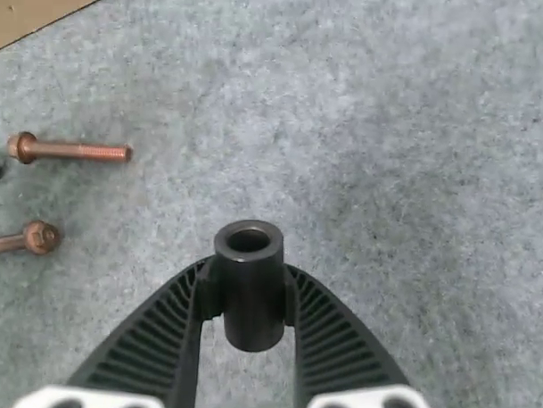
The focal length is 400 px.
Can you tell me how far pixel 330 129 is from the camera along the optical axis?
0.24m

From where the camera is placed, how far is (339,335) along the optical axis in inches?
3.76

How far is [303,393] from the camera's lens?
3.20 inches

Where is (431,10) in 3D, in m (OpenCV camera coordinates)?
(0.101, -0.122, 0.254)

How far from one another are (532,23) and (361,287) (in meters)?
0.19

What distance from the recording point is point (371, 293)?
0.704ft

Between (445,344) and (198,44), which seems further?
(198,44)

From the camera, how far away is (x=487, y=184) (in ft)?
0.73

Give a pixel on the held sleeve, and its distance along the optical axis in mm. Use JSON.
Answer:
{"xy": [249, 258], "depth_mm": 110}

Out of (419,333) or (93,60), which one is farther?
(93,60)

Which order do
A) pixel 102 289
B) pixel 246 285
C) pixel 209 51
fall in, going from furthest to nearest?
1. pixel 209 51
2. pixel 102 289
3. pixel 246 285

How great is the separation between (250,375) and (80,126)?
190mm

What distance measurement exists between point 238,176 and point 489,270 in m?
0.15

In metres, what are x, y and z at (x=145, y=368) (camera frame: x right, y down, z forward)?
(-0.026, 0.034, 0.084)

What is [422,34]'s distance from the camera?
0.25 m

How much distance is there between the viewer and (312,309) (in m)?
0.11

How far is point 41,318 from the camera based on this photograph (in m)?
0.23
